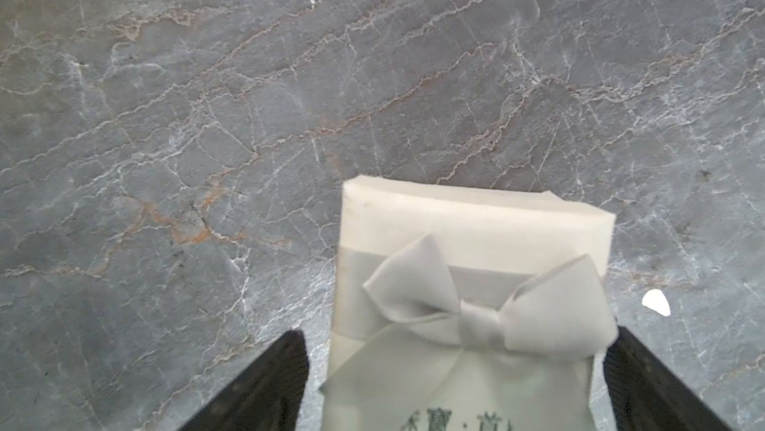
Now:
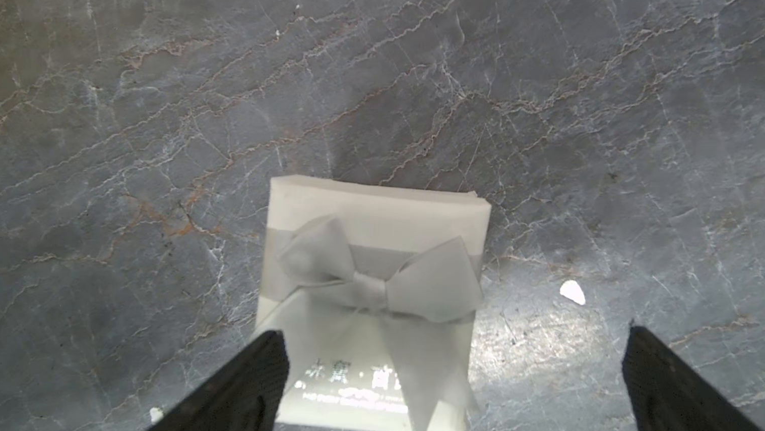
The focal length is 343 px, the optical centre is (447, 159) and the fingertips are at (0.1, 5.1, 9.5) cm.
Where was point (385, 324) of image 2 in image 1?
[496, 363]
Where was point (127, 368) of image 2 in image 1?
[130, 398]
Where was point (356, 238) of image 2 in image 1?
[457, 259]
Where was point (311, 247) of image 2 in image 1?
[406, 272]
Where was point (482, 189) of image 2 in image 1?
[557, 188]
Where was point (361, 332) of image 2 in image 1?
[465, 374]
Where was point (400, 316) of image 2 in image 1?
[516, 354]
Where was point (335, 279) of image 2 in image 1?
[438, 311]
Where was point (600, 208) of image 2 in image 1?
[690, 209]
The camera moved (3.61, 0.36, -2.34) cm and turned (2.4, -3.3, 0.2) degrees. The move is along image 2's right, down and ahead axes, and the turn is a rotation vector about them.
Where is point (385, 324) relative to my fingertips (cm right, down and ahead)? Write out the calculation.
In image 1: (496, 363)
Lens distortion: small
Corrected for the turn = (496, 363) rotated by (-2.4, 3.3, -0.2) degrees = (519, 385)
Parallax in x = 519 - 385 = 134 px
Pixels from centre = 519 - 447 = 72 px
Depth = (focal length * move right - pixels from centre * move ahead) / parallax = (343 * 3.61 - 72 * (-2.34)) / 134 = (1238.23 - (-168.48)) / 134 = 1406.71 / 134 = 10.5 cm
Right of the camera ~ -1.9 cm
Down from the camera ~ 4.7 cm
Offset = (right, down, depth) - fingertips = (-1.9, 4.7, 10.5) - (0.1, 5.1, 9.5) = (-2.0, -0.4, 1.0) cm
Would closing now pinch that exact spot? maybe
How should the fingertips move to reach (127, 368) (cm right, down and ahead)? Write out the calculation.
In image 1: (130, 398)
Lens distortion: small
Corrected for the turn = (130, 398) rotated by (-2.4, 3.3, -0.2) degrees = (157, 408)
Parallax in y = 408 - 368 = 40 px
Pixels from centre = 408 - 159 = 249 px
Depth = (focal length * move down - pixels from centre * move ahead) / parallax = (343 * 0.36 - 249 * (-2.34)) / 40 = (123.48 - (-582.66)) / 40 = 706.14 / 40 = 17.7 cm
Right of the camera ~ -16.6 cm
Down from the camera ~ 10.1 cm
Offset = (right, down, depth) - fingertips = (-16.6, 10.1, 17.7) - (0.1, 5.1, 9.5) = (-16.7, 5.0, 8.2) cm
Would closing now pinch that exact spot? no
